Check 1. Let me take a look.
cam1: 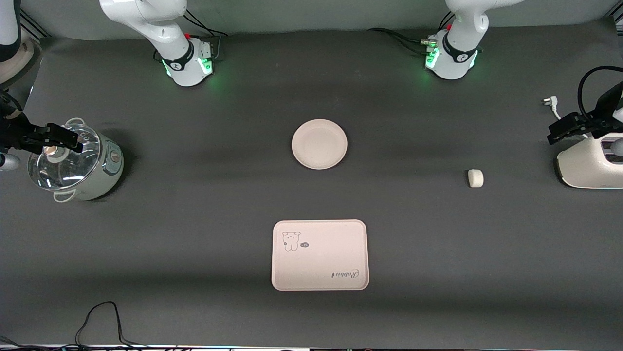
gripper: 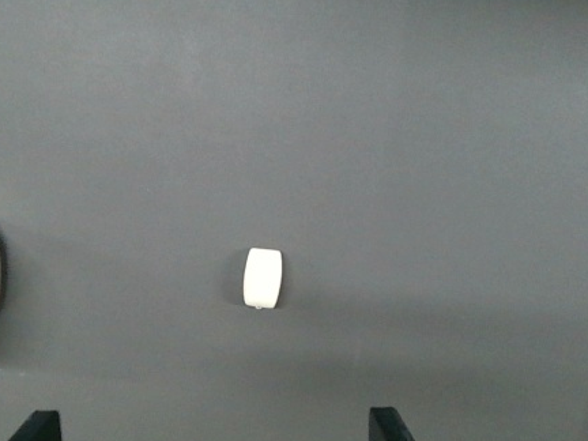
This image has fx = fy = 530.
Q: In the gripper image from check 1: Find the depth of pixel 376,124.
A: 55.7cm.
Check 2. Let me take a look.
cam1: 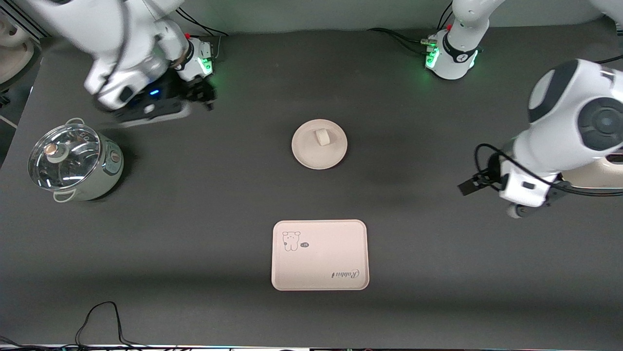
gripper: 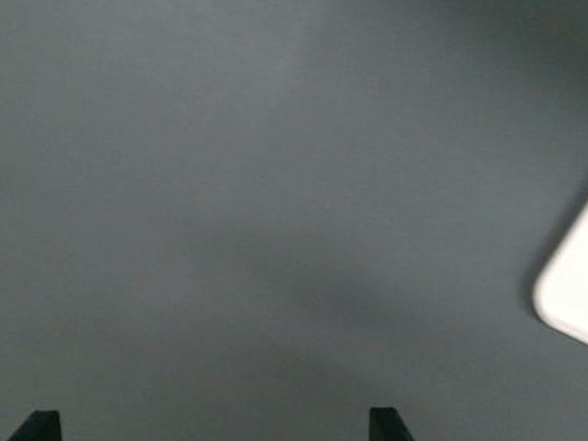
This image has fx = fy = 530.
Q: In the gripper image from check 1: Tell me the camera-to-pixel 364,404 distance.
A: 59.9cm.
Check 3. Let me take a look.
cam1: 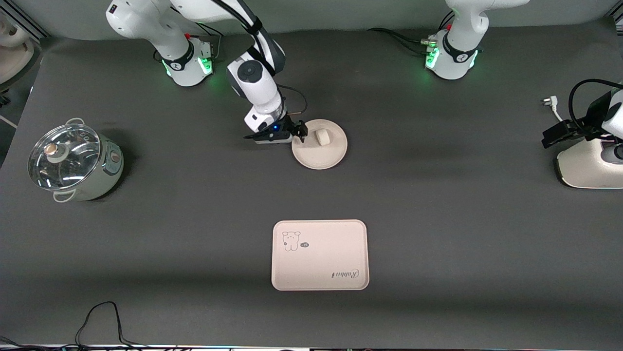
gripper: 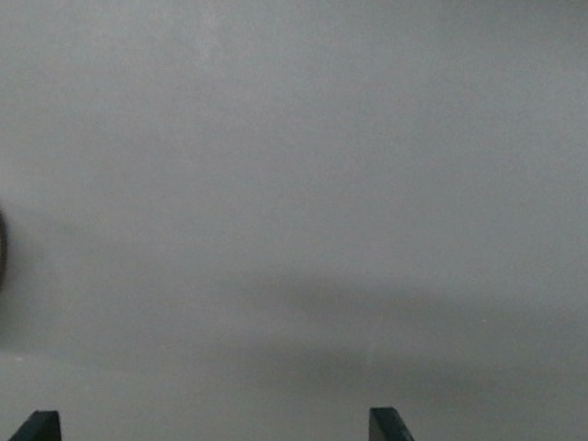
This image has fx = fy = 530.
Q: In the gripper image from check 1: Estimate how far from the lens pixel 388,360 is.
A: 59.3cm.
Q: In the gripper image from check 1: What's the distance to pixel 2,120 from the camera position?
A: 54.0cm.
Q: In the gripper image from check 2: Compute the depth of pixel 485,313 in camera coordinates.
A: 47.6cm.
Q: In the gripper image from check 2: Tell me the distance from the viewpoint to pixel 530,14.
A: 42.6cm.
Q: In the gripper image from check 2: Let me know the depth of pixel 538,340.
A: 48.3cm.
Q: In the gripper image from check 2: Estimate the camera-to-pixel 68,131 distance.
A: 43.3cm.
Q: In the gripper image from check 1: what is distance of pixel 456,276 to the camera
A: 58.3cm.
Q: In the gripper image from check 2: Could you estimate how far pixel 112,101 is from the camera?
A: 42.9cm.
